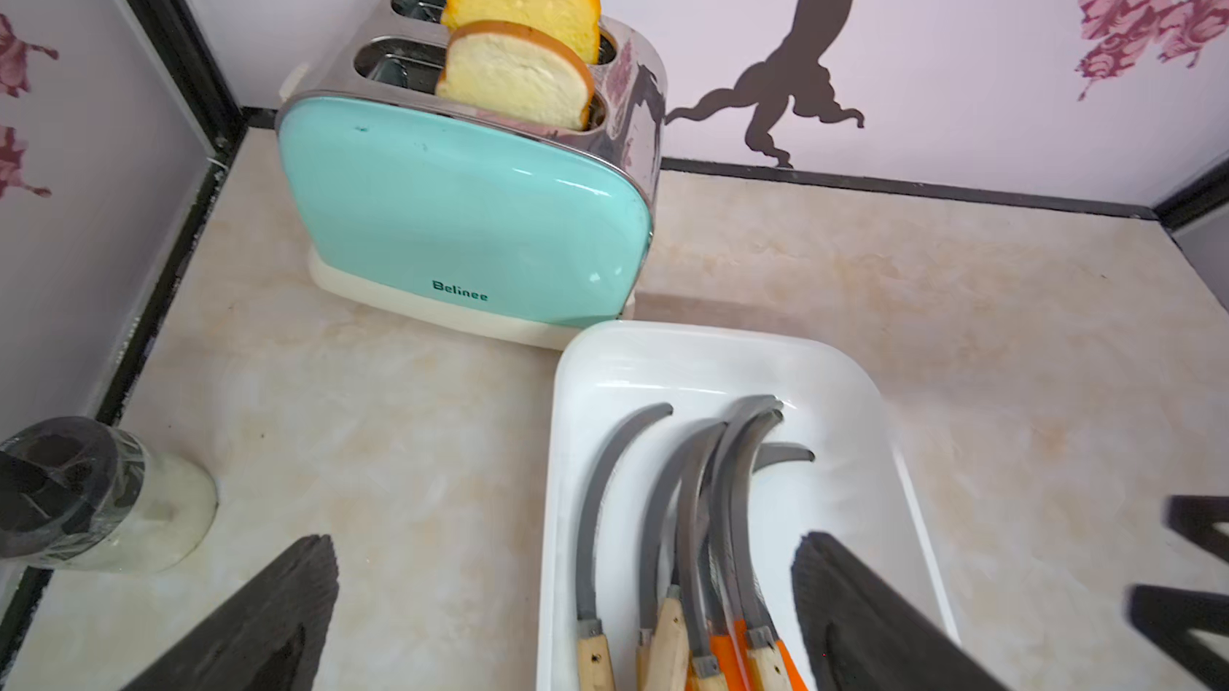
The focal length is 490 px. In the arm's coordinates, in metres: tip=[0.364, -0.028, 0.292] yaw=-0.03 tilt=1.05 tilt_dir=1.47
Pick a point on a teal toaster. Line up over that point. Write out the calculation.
Teal toaster: pixel (477, 219)
Going straight down, the gripper lands at: (506, 610)
Gap right in the image ≈ -0.033 m
Gap up in the image ≈ 0.186 m
Image right, in the arm's axes = (cos(yaw), sin(yaw)) = (cos(-0.03), sin(-0.03)) = (1.000, -0.030)
Image up, in the arm's axes = (-sin(yaw), cos(yaw)) = (0.030, 1.000)
Move = gap right × image right + gap up × image up = -0.033 × (1.000, -0.030) + 0.186 × (0.030, 1.000) = (-0.027, 0.187) m
New position = tip + move = (0.364, -0.028) + (-0.027, 0.187) = (0.337, 0.159) m
Distance to move = √((-0.027)² + 0.187²) = 0.189 m
Already lined up (within 0.02 m)? 0.189 ≥ 0.02, so no
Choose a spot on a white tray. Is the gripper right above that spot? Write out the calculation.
White tray: pixel (628, 365)
Going straight down, the gripper lands at: (506, 610)
Gap right in the image ≈ 0.087 m
Gap up in the image ≈ 0.154 m
Image right, in the arm's axes = (cos(yaw), sin(yaw)) = (cos(-0.03), sin(-0.03)) = (1.000, -0.030)
Image up, in the arm's axes = (-sin(yaw), cos(yaw)) = (0.030, 1.000)
Move = gap right × image right + gap up × image up = 0.087 × (1.000, -0.030) + 0.154 × (0.030, 1.000) = (0.092, 0.151) m
New position = tip + move = (0.364, -0.028) + (0.092, 0.151) = (0.456, 0.123) m
Distance to move = √(0.092² + 0.151²) = 0.177 m
Lined up (within 0.02 m)? 0.177 ≥ 0.02, so no
